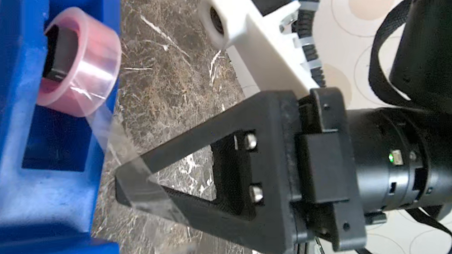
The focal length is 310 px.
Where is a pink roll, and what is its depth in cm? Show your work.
Location: (88, 67)
Opposite edges: (74, 115), (87, 14)
Size in the image = sqrt((87 - 74)^2 + (115 - 14)^2) = 102 px
Real size ≈ 4.1 cm
Distance = focal length * real size / size in the image = 310 * 4.1 / 102 = 12.5 cm
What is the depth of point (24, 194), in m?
0.12
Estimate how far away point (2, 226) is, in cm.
11.0
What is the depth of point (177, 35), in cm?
35.6
